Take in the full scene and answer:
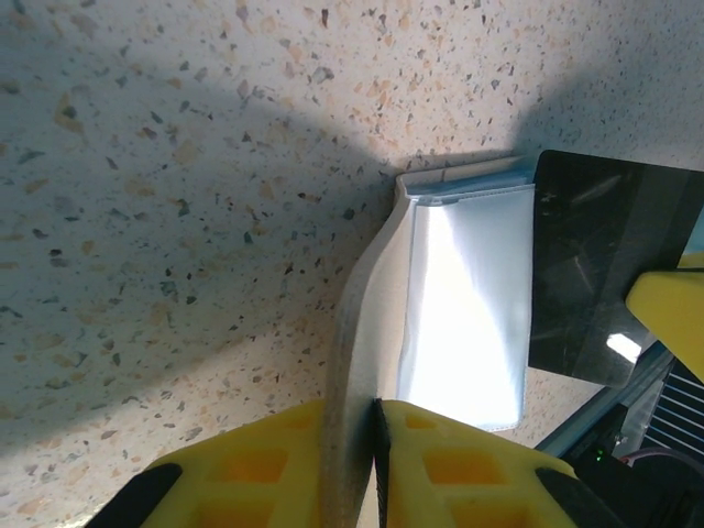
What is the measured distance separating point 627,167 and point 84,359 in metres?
0.165

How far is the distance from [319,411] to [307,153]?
60mm

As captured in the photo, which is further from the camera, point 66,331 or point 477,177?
point 477,177

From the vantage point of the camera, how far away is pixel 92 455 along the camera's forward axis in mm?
94

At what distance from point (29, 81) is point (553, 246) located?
15.5cm

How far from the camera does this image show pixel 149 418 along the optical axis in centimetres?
10.0

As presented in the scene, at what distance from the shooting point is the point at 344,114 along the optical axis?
4.24 inches

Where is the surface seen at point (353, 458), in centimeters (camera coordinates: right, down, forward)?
(0.0, 3.8, 8.3)

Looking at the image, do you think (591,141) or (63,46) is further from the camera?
(591,141)

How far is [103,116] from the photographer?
0.245 ft

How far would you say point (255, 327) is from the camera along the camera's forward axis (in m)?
0.111

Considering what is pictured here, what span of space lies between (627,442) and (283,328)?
62.5 cm

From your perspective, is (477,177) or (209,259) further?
(477,177)

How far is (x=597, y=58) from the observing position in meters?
0.182

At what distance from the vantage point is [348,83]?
105 mm

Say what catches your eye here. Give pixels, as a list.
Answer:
- clear sleeve (468, 307)

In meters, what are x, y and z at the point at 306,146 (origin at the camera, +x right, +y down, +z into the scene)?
(-0.011, -0.028, 0.104)

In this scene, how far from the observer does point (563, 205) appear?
15.1cm
